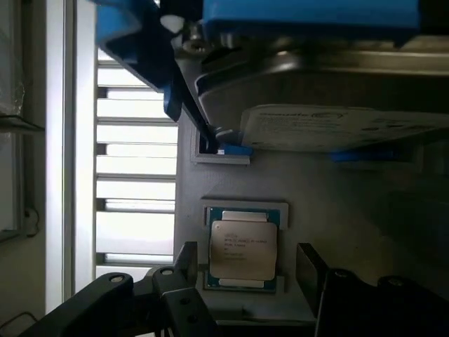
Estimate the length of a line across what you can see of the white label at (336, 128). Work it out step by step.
Actual size ~ 6.1 cm
Opposite edges: (240, 126), (429, 131)
Size in pixels = sqrt((429 - 240)**2 + (131 - 126)**2) = 189 px
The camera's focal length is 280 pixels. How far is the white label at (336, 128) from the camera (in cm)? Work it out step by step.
Distance from the camera = focal length * actual size / size in pixels = 280 * 6.1 / 189 = 9.0 cm
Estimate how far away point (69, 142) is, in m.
0.199
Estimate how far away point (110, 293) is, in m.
0.086
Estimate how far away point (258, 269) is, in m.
0.175
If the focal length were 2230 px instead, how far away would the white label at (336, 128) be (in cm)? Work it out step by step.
Distance from the camera = focal length * actual size / size in pixels = 2230 * 6.1 / 189 = 72.0 cm
